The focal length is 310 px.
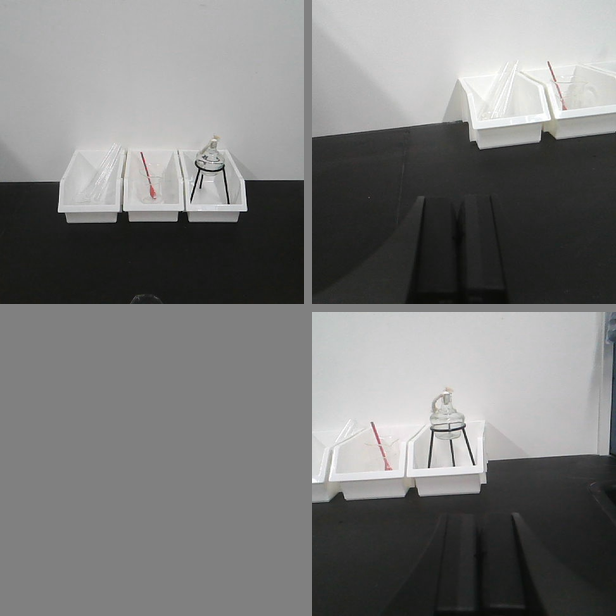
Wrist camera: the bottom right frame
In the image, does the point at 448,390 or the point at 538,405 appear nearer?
the point at 448,390

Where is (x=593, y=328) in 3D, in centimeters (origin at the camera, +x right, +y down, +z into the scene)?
(30.6, -32.3, 72.4)

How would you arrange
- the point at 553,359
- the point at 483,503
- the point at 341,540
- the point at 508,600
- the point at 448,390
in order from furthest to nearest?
the point at 553,359 → the point at 448,390 → the point at 483,503 → the point at 341,540 → the point at 508,600

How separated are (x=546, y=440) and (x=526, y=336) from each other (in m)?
0.269

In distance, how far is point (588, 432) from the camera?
0.803m

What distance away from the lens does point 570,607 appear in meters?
0.065

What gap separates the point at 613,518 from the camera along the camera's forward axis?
1.652 ft

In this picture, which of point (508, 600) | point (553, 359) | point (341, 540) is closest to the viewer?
point (508, 600)

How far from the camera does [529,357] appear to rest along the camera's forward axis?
2.474 feet

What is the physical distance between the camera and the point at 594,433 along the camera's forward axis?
0.802 m

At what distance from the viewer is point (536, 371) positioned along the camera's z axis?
764mm

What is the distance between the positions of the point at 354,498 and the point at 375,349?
36.8 centimetres

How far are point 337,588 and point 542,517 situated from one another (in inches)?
12.78

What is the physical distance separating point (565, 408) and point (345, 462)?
21.19 inches

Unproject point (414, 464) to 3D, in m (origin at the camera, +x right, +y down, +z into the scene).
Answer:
(-0.099, 0.000, 0.633)

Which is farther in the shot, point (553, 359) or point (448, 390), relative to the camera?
point (553, 359)

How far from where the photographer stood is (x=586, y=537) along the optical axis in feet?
1.528

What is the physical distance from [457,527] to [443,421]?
22.70 inches

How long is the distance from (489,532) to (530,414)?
733 mm

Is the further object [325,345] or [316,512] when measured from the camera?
[325,345]

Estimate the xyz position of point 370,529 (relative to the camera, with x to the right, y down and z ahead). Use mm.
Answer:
(-162, 113, 555)

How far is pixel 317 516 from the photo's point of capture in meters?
0.622

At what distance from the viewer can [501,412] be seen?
802 millimetres
